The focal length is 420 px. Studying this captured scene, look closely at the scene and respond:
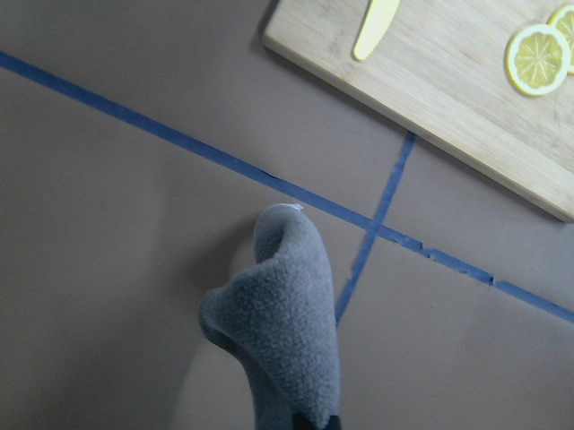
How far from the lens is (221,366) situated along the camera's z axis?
1.056 ft

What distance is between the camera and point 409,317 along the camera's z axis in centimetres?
35.7

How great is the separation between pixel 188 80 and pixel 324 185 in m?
0.130

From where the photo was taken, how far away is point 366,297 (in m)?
0.347

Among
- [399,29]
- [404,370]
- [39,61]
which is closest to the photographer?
[39,61]

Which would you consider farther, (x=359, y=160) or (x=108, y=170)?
(x=359, y=160)

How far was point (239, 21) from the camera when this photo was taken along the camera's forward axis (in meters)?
0.313

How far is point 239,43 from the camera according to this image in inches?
12.35

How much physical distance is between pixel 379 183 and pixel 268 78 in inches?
4.83

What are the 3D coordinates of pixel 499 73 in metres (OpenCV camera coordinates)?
(0.177, -0.121, 0.349)

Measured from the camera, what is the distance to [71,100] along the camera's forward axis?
11.37 inches

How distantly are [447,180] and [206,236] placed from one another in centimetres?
20.9

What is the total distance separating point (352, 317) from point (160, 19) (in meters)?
0.272

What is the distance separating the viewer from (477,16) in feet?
1.121

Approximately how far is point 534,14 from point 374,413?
36.7cm

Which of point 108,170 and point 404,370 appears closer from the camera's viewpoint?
point 108,170

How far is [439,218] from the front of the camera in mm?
360

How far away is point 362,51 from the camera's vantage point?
12.53 inches

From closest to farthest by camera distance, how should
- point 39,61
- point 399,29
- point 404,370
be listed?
point 39,61 → point 399,29 → point 404,370

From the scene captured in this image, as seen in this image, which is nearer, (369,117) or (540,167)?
(369,117)

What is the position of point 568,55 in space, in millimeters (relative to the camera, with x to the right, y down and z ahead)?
(241, -139, 355)

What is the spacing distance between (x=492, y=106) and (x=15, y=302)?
395 mm

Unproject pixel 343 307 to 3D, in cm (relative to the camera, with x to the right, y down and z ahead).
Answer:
(4.6, 7.4, 34.2)
